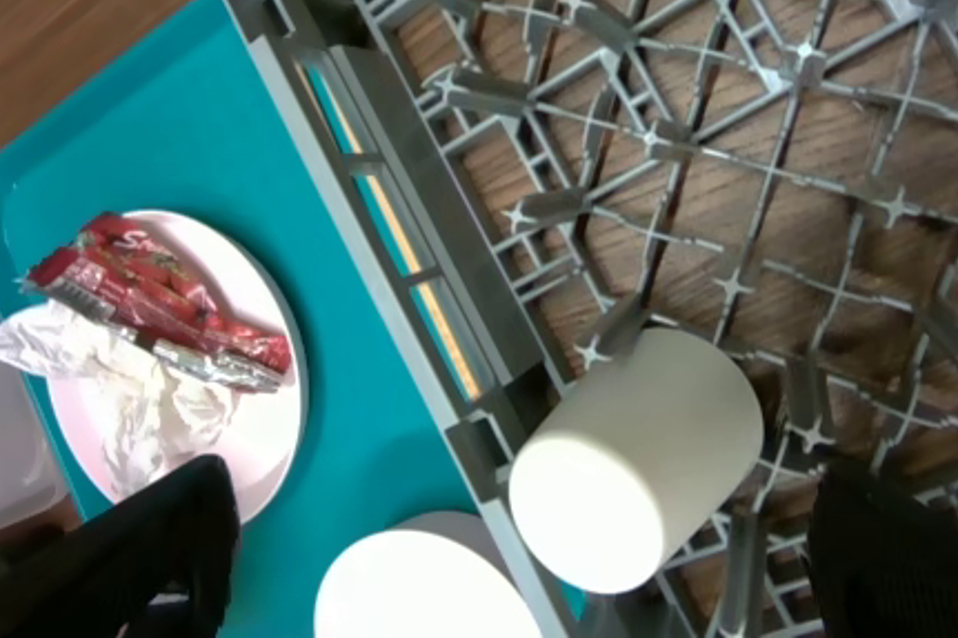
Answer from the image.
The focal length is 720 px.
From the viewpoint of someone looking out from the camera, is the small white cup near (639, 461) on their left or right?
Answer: right
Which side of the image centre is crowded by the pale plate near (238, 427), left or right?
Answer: left
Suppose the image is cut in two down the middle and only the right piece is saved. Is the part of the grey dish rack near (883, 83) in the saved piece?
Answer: yes
